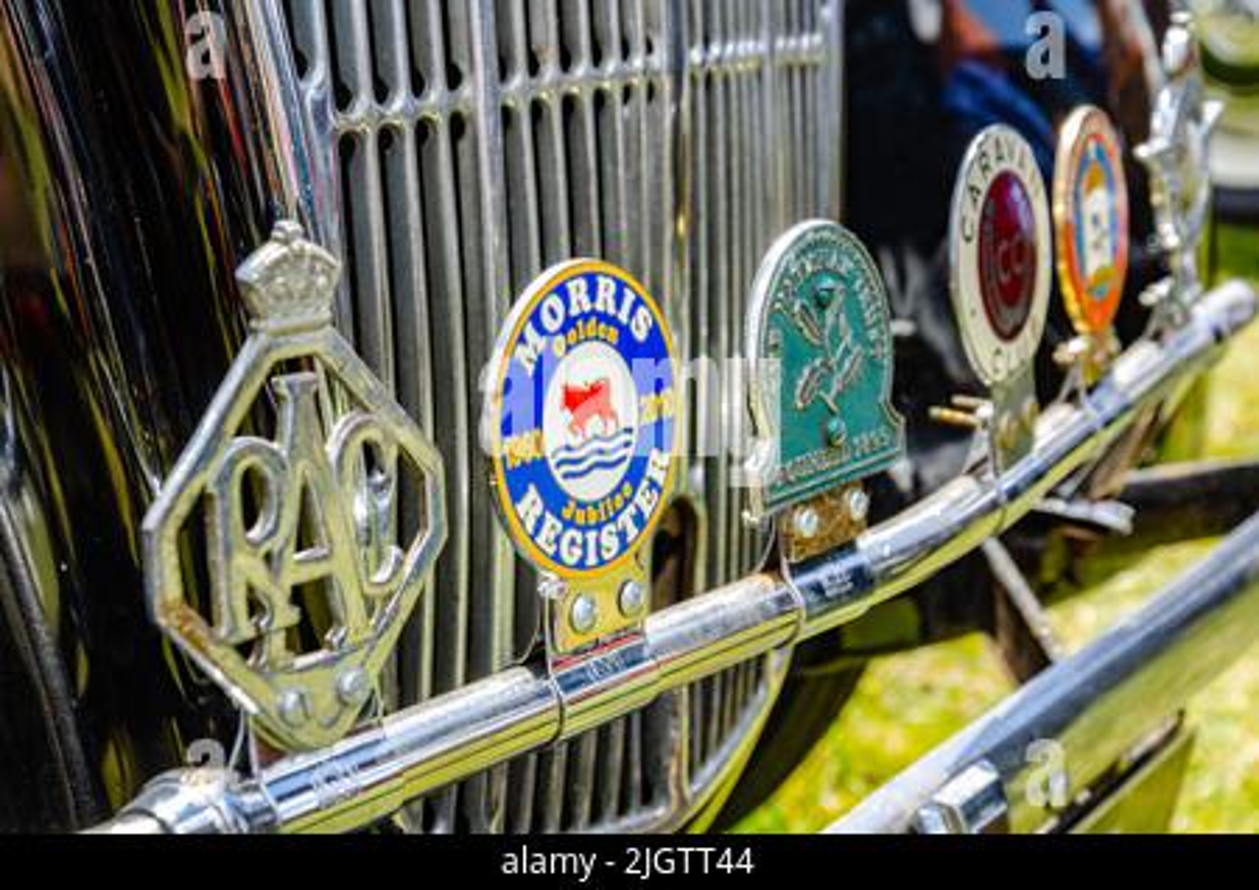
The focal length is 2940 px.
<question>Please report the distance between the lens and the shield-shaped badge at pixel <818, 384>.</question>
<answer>0.876 meters.</answer>
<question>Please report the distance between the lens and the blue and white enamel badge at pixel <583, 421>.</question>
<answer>0.790 meters.</answer>
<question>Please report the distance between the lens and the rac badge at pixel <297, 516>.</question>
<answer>0.735 meters.</answer>
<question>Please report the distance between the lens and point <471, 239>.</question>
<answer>0.832 meters.</answer>
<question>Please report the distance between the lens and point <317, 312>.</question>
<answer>0.733 meters.</answer>
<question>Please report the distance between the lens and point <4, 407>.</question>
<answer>0.772 meters.</answer>
